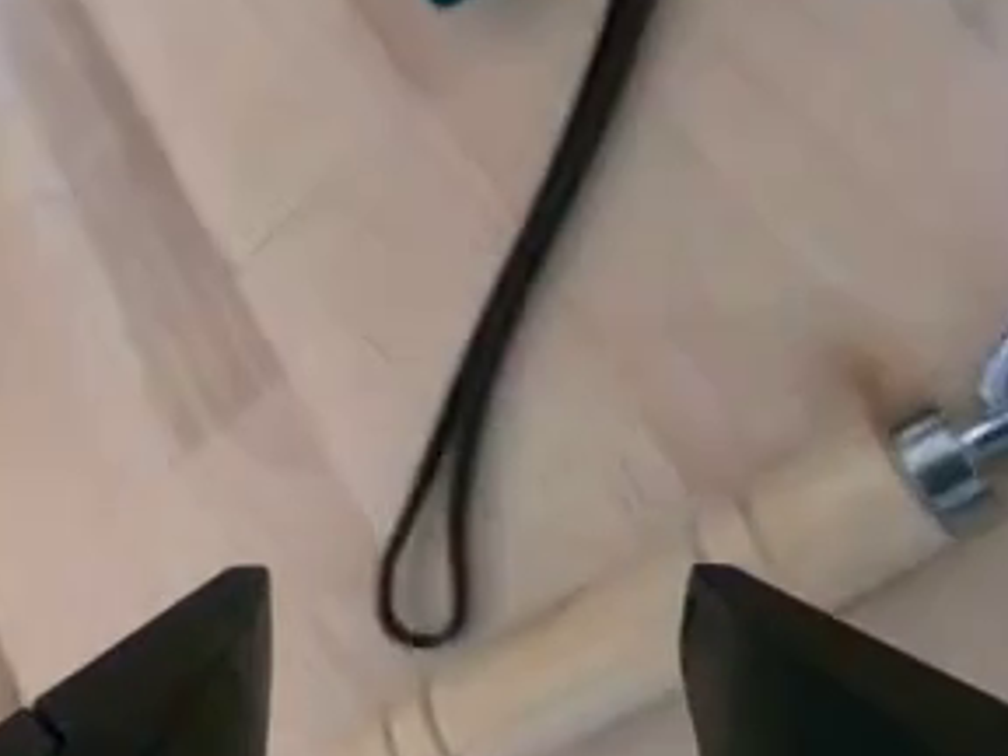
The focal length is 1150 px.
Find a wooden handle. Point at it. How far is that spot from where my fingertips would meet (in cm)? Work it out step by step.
Where the fingertips would meet: pixel (477, 614), depth ≈ 10.9 cm
Wooden handle: pixel (827, 530), depth ≈ 13.4 cm
Ahead = object depth − fingertip depth = 13.4 − 10.9 = 2.5 cm
Right of the fingertips ≈ 4.4 cm
Down from the fingertips ≈ -0.6 cm
Distance = √(ahead² + right² + down²) = √(2.5² + 4.4² + (-0.6)²) = 5.1 cm
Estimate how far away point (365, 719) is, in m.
0.180
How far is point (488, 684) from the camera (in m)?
0.156
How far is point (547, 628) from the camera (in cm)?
15.3
